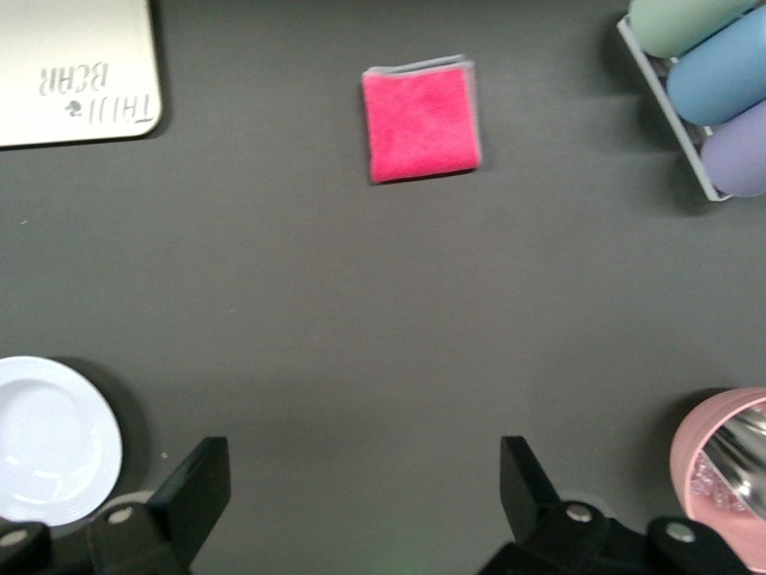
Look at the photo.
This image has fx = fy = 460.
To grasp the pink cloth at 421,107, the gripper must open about 119 mm.
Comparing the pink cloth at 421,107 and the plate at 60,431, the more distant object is the plate.
